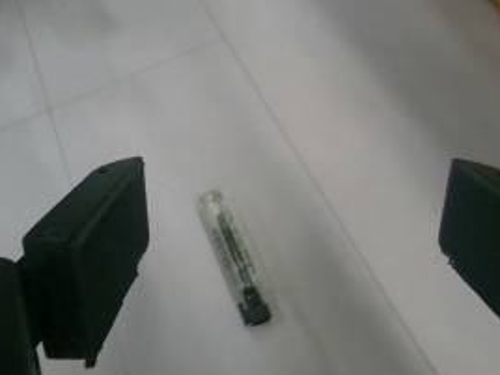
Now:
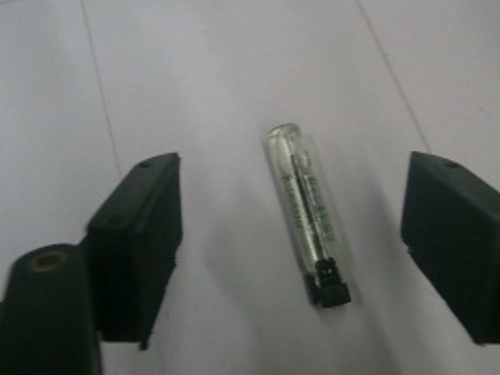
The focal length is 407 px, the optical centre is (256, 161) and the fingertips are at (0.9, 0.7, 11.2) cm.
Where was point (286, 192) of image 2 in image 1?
[216, 241]
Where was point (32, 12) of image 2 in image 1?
[16, 136]
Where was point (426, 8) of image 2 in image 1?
[310, 91]
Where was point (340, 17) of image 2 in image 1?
[247, 107]
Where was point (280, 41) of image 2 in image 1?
[204, 131]
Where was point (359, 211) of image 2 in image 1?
[276, 252]
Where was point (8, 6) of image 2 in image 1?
out of view
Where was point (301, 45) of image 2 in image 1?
[219, 132]
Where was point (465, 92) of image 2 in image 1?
[346, 147]
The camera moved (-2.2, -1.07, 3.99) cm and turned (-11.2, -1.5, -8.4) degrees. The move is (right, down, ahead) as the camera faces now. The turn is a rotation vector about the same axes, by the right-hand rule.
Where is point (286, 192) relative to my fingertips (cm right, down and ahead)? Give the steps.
Match in image 1: (216, 241)
Lens distortion: small
With the camera's turn undone = (216, 241) rotated by (11.2, 1.5, 8.4) degrees = (222, 155)
Disparity in x = 222 - 286 = -64 px
Pixels from centre = 222 - 256 = -34 px
Depth = (focal length * move right - pixels from centre * move ahead) / disparity = (407 * (-2.2) - (-34) * 3.99) / (-64) = (-895.4 - (-135.66)) / (-64) = -759.74 / (-64) = 11.9 cm
Right of the camera = (x - centre x) * depth / focal length = (286 - 256) * 11.9 / 407 = 0.9 cm
Down from the camera = (y - centre y) * depth / focal length = (192 - 161) * 11.9 / 407 = 0.9 cm
From the fingertips = (right, down, depth) - fingertips = (0.9, 0.9, 11.9) - (0.9, 0.7, 11.2) = (0.0, 0.2, 0.7) cm
Between the fingers? maybe
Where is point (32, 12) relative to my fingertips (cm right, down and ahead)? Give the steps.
Match in image 1: (16, 136)
Lens distortion: small
With the camera's turn undone = (16, 136) rotated by (11.2, 1.5, 8.4) degrees = (33, 20)
Disparity in y = 20 - 12 = 8 px, too small to triangulate
Estimated depth: about 14.3 cm
Right of the camera = (x - centre x) * depth / focal length = (32 - 256) * 14.3 / 407 = -7.9 cm
Down from the camera = (y - centre y) * depth / focal length = (12 - 161) * 14.3 / 407 = -5.2 cm
From the fingertips = (right, down, depth) - fingertips = (-7.9, -5.2, 14.3) - (0.9, 0.7, 11.2) = (-8.8, -5.9, 3.1) cm
Between the fingers? no
